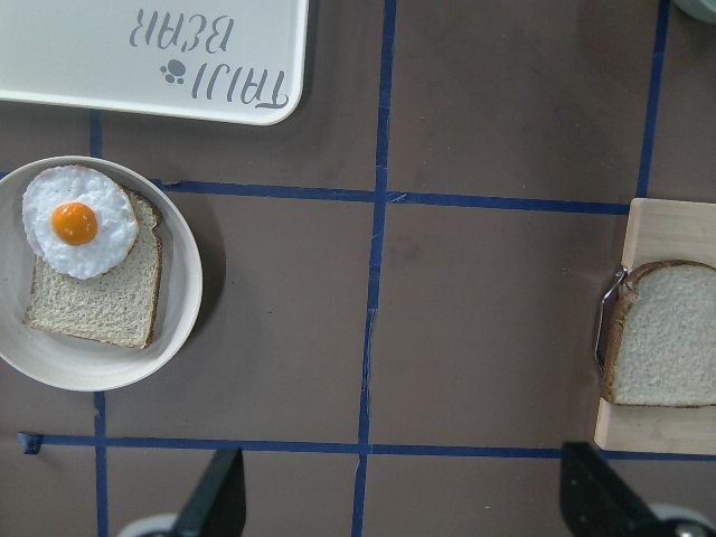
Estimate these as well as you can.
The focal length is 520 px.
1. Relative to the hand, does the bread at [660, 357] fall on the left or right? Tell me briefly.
Going by the photo, right.
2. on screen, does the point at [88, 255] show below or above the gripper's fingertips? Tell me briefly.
The point at [88, 255] appears above the gripper's fingertips in the image.
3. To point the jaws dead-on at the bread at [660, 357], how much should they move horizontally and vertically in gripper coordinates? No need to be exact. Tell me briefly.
You'd move 258 mm to the right and 51 mm down.
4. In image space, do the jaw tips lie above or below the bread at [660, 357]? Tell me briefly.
In the photo, the jaw tips are below the bread at [660, 357].
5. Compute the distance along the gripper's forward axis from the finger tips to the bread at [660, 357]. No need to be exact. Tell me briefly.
Looks like 303 mm.
